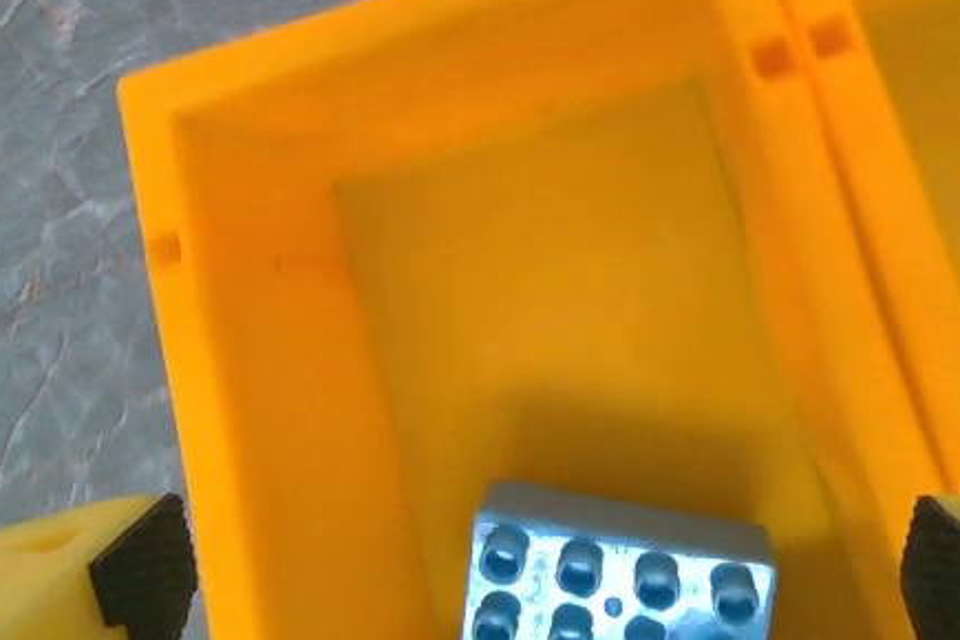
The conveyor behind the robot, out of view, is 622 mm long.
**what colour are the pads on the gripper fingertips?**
black

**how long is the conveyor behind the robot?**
The conveyor is 622 mm long.

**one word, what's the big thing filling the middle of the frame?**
bin

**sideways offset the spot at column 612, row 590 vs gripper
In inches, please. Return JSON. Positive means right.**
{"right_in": 0.6}

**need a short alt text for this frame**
Shiny dimpled block in an orange bin

